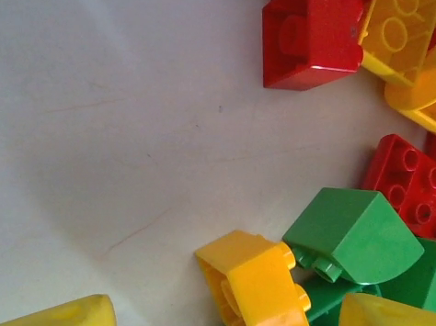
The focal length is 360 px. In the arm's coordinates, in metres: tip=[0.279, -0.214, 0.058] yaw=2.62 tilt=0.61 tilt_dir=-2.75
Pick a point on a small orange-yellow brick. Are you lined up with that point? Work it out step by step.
Small orange-yellow brick: at (254, 294)
Where the gripper would land if it went straight down: (183, 277)
Offset right in the image ~ 0.012 m
Offset up in the image ~ 0.001 m
Image right, in the arm's axes = (cos(yaw), sin(yaw)) = (cos(2.62), sin(2.62)) = (-0.867, 0.498)
Image up, in the arm's axes = (-sin(yaw), cos(yaw)) = (-0.498, -0.867)
Move = offset right * image right + offset up * image up = 0.012 * (-0.867, 0.498) + 0.001 * (-0.498, -0.867) = (-0.011, 0.005) m
New position = tip + move = (0.279, -0.214) + (-0.011, 0.005) = (0.268, -0.209) m
Distance to move = sqrt((-0.011)**2 + 0.005**2) = 0.012 m
Lined up (within 0.02 m)? 0.012 < 0.02, so yes
